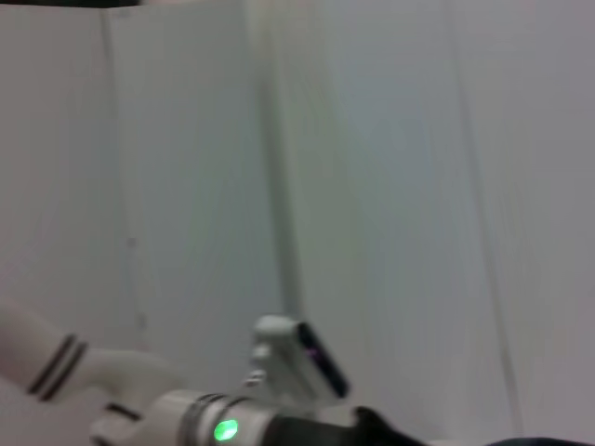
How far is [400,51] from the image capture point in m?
0.890

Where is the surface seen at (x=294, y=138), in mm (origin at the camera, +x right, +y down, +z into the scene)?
(-23, -214, 1381)

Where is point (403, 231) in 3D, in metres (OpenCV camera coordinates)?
(0.166, 0.010, 0.941)

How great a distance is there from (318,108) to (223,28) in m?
0.485

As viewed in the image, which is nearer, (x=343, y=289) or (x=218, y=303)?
(x=343, y=289)

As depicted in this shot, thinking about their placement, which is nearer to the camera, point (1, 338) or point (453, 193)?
point (1, 338)

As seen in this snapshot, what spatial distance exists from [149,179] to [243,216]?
0.268 m

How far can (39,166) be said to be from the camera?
1.476 m

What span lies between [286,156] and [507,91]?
830 millimetres

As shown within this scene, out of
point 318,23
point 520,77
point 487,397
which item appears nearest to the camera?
point 520,77

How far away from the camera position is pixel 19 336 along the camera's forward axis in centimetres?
46.4

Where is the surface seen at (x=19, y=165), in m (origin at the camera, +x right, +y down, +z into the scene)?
(-0.733, -0.155, 1.468)

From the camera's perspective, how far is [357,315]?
1.149 m

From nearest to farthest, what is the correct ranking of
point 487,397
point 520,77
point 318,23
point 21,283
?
1. point 520,77
2. point 487,397
3. point 318,23
4. point 21,283

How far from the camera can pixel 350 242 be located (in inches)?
45.07

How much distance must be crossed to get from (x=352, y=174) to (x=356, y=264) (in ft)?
0.594

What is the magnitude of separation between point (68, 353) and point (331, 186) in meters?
0.798

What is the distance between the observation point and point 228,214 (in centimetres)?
153.1

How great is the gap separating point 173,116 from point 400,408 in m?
0.956

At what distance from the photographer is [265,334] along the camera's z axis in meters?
0.458

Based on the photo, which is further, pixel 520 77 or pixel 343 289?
pixel 343 289

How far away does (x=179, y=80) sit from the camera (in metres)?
1.522

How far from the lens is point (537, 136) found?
64.3 cm
